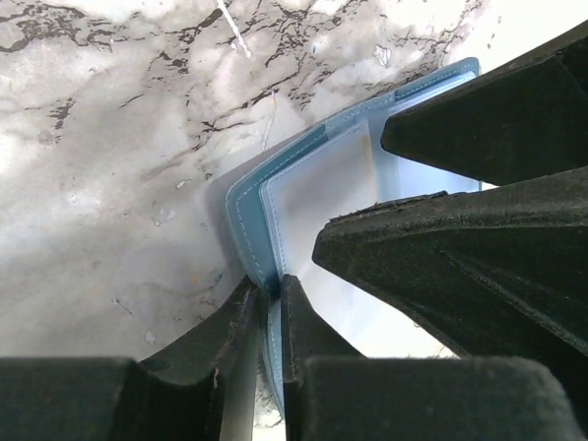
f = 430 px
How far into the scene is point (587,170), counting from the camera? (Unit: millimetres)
76 millimetres
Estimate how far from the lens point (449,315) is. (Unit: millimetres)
108 millimetres
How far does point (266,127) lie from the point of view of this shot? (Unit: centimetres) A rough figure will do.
14 centimetres
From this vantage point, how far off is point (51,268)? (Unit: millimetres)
105 millimetres
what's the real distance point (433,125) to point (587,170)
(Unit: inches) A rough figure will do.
3 inches
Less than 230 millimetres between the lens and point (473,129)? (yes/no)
Yes
